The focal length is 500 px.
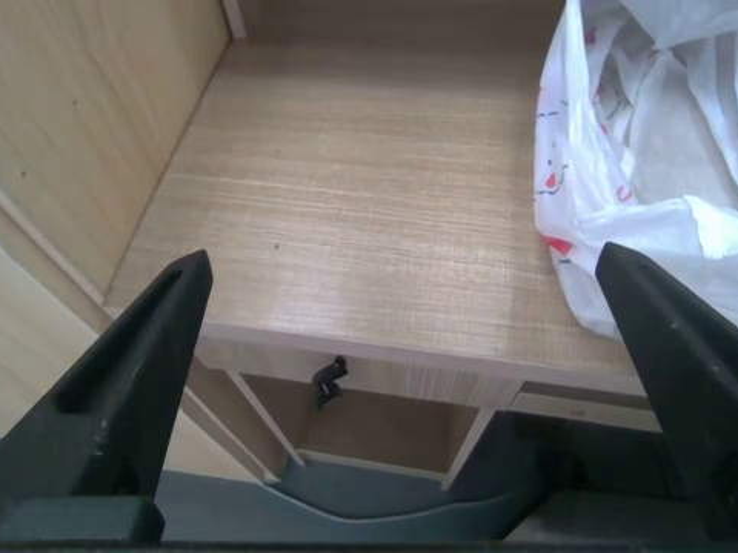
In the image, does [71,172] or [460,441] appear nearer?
[71,172]

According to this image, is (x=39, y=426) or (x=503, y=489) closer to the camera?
(x=39, y=426)

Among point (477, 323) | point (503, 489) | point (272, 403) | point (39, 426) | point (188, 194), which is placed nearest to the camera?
point (39, 426)

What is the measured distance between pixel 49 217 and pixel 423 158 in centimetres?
26.8

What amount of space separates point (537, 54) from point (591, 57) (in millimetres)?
70

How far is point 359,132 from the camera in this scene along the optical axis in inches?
16.80

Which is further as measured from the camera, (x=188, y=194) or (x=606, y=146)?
(x=188, y=194)

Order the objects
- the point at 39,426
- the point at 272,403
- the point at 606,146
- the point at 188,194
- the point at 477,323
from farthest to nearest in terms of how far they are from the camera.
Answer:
the point at 272,403 → the point at 188,194 → the point at 477,323 → the point at 606,146 → the point at 39,426

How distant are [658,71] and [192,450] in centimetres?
67.2

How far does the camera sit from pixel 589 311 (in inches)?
12.29

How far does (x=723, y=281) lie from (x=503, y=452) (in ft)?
2.51

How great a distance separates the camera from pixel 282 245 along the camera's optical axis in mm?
366

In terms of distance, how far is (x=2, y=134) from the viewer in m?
0.25

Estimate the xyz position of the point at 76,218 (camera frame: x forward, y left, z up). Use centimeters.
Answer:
(31.2, 18.7, 3.7)

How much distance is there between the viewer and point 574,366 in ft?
1.03

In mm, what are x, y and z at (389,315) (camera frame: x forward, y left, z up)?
(334, -13, -26)

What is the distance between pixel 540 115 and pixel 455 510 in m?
0.73

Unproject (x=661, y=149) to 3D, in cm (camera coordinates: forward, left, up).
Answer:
(40.5, -23.1, 10.0)

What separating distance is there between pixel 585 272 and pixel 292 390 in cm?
52.5

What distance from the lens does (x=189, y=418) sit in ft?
1.73

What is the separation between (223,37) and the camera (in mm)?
480

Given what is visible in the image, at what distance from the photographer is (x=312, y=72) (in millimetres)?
468

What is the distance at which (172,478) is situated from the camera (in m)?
0.90
